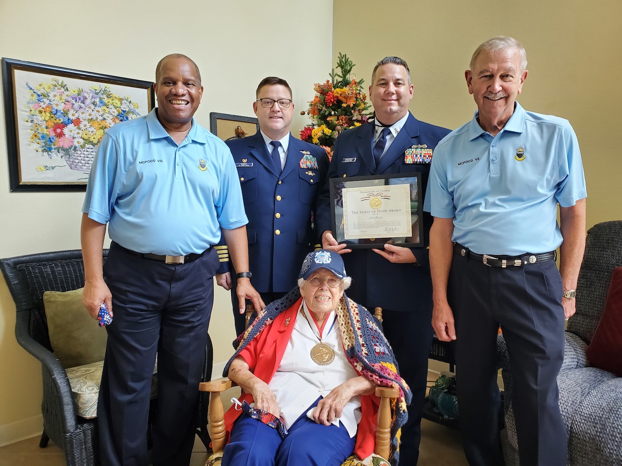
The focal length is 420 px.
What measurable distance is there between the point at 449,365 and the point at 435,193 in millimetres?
2068

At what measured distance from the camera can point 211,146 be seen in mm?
1876

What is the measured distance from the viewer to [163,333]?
188 cm

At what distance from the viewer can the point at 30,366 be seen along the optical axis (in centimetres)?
250

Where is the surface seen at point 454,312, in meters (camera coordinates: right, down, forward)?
(0.60, 0.33, 1.78)

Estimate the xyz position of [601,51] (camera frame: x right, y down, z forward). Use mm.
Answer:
(1743, -1086, 2537)

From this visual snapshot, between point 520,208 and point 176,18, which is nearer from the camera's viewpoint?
point 520,208

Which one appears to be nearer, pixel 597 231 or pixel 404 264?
pixel 404 264

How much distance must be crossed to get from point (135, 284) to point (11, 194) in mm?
1250

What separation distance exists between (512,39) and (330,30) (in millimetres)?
2909

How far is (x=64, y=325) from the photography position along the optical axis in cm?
223

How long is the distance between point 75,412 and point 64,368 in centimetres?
28

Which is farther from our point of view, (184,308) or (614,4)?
(614,4)

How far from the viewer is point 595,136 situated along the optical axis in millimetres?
2586

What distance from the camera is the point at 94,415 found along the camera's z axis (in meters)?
1.97

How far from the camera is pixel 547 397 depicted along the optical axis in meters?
1.57

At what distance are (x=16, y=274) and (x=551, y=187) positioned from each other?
2558mm

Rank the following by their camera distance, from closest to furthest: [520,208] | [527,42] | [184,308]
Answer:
[520,208] < [184,308] < [527,42]

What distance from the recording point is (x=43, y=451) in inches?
94.7

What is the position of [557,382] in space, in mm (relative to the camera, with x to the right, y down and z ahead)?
(1072, 649, 1842)

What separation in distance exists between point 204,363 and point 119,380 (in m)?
0.42

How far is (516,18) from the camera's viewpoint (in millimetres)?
2865

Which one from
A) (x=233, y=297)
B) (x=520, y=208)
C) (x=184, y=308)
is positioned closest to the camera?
(x=520, y=208)
